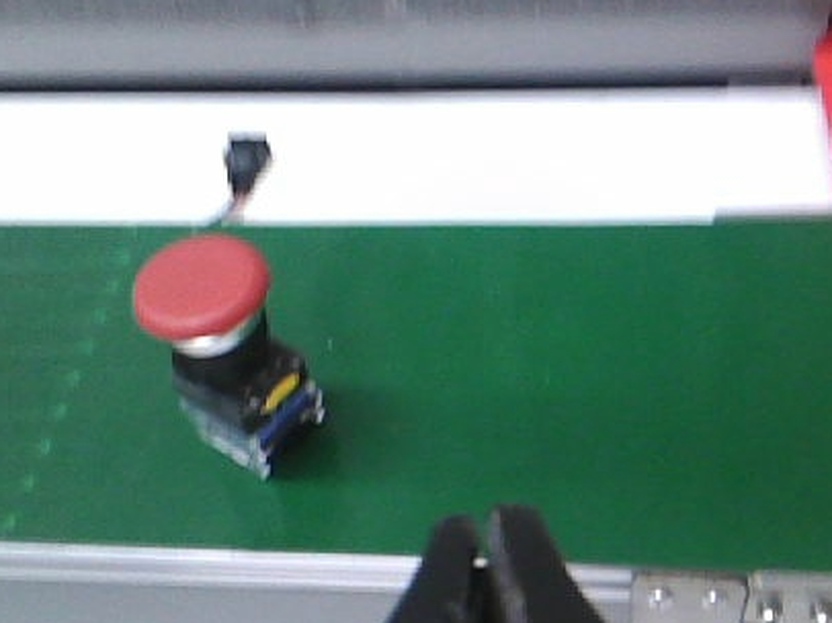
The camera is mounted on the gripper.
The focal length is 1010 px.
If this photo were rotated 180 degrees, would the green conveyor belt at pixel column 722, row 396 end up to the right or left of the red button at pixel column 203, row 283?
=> left
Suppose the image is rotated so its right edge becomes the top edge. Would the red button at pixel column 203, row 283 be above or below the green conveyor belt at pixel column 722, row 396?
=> below
